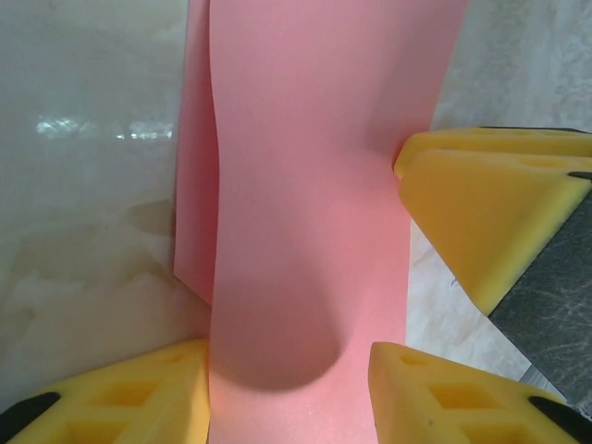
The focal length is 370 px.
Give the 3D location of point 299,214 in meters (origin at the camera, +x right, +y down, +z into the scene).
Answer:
(0.003, -0.003, 0.102)

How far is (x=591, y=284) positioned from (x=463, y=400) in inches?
1.25

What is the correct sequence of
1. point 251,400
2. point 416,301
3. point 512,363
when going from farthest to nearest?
point 512,363 > point 416,301 > point 251,400

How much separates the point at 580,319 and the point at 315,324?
0.07 meters

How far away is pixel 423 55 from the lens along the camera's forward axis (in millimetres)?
122

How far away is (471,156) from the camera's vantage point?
8.8 cm

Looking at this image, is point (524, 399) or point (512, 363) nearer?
point (524, 399)

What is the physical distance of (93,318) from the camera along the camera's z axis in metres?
0.07

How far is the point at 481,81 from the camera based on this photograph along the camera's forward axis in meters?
0.16

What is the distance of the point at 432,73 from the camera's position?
0.13 meters

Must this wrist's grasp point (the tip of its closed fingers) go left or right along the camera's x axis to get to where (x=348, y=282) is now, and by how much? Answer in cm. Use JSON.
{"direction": "right", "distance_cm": 1.9}

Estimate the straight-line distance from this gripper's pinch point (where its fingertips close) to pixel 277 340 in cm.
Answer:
1.5

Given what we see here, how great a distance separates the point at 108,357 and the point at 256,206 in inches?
1.84

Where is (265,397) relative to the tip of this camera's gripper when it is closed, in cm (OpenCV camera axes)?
(-0.8, 1.8, 1.7)

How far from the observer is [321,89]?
0.10 m

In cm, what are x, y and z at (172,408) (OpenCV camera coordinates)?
(-2.0, 3.2, 6.3)

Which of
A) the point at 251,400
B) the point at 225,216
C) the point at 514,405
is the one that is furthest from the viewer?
the point at 251,400

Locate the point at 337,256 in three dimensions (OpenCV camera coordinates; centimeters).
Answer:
(1.5, 1.0, 11.9)

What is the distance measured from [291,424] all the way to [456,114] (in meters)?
0.14

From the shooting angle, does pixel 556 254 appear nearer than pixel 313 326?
Yes

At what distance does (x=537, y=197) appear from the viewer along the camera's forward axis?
0.07 m

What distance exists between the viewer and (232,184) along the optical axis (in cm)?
8.5

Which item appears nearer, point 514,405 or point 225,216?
point 514,405

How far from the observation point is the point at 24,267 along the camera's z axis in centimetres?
6.1

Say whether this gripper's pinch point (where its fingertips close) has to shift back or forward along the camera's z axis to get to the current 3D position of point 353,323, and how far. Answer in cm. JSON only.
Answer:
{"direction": "forward", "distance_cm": 4.2}

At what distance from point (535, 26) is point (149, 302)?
21.9cm

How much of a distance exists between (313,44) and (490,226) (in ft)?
0.19
